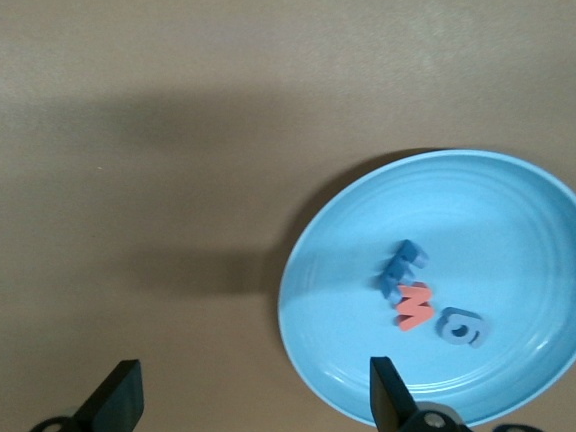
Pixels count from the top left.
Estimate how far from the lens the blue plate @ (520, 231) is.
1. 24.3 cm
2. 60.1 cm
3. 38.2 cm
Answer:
1
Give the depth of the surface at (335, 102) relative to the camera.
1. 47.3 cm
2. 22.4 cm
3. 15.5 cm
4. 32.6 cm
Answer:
2
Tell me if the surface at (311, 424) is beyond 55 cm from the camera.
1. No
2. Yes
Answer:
1
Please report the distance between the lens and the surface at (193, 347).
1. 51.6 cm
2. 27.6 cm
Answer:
2
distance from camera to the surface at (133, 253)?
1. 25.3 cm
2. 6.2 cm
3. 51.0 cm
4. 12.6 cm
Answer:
1
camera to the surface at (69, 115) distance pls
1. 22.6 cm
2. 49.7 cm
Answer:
1
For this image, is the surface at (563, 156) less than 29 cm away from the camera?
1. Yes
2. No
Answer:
1
